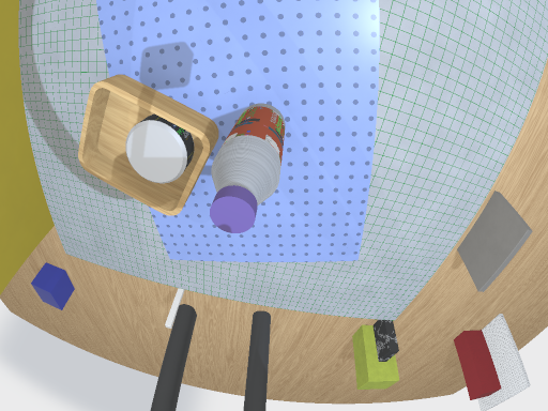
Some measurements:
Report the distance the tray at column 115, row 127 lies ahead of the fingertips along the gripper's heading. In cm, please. About 25.1 cm along the axis.
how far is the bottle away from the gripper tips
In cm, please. Around 10.7 cm to the bottle.
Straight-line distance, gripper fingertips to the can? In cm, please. It's 24.5 cm.
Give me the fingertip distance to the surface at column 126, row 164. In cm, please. Estimated at 32.4 cm.
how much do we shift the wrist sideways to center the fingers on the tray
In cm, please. About 20.3 cm to the left, I think.
